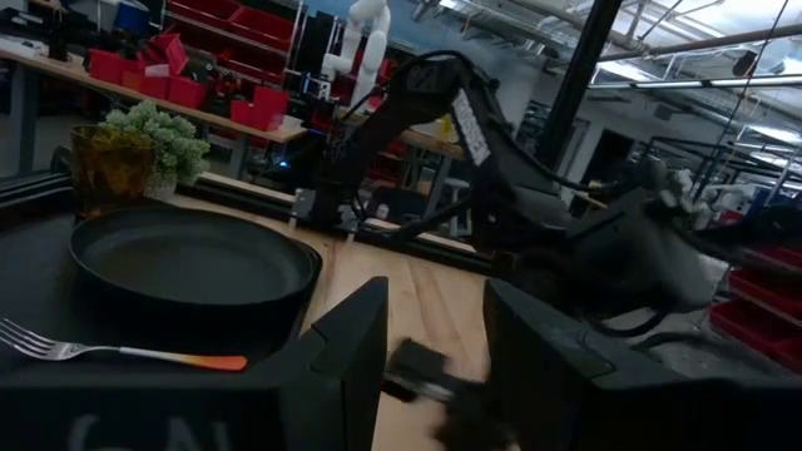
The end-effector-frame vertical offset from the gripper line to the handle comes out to 17.1 centimetres down.
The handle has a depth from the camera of 34.7 centimetres.
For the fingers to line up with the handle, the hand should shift 16.3 centimetres left.
